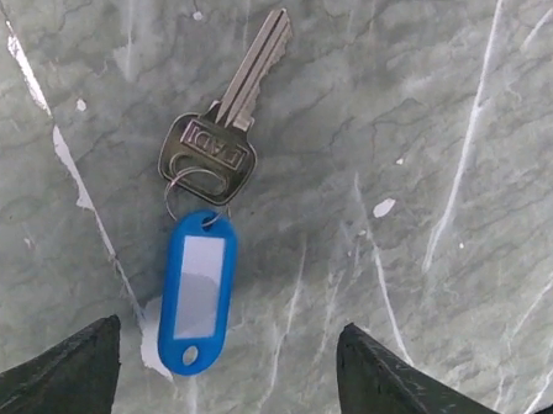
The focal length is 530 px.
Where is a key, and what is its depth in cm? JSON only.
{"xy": [205, 142], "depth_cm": 14.4}
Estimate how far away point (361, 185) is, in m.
0.17
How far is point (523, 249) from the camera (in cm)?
20.0
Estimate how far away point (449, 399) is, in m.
0.09
